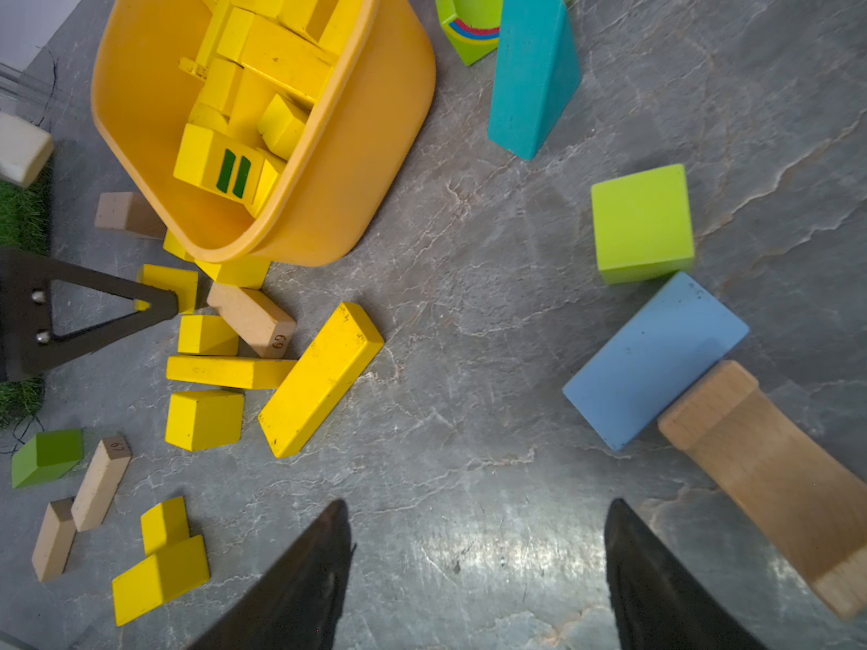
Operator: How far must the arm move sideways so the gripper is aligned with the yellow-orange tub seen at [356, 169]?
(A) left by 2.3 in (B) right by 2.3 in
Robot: A
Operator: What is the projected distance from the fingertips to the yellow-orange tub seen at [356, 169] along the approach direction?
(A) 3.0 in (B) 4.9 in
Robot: B
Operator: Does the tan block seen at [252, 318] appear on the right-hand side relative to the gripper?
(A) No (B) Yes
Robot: A
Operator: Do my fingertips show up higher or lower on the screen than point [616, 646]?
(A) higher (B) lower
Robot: A
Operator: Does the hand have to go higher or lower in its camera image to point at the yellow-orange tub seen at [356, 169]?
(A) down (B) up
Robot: B
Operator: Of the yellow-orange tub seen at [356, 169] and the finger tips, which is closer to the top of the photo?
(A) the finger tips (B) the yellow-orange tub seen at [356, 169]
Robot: B
